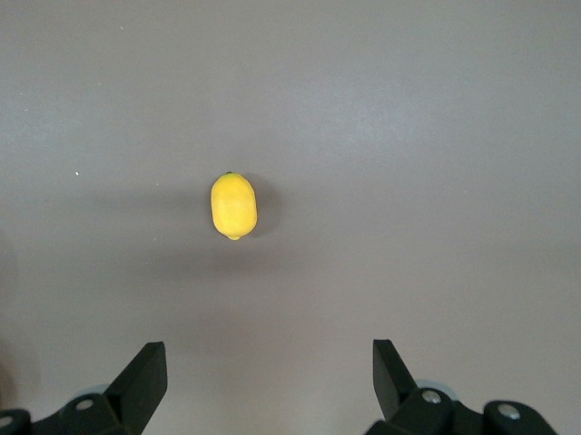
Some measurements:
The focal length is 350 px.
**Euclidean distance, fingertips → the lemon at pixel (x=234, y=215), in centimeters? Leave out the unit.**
30.6

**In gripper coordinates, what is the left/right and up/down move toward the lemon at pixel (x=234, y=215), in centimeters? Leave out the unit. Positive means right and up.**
-6.2, 3.0

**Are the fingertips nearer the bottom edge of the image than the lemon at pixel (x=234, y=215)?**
yes

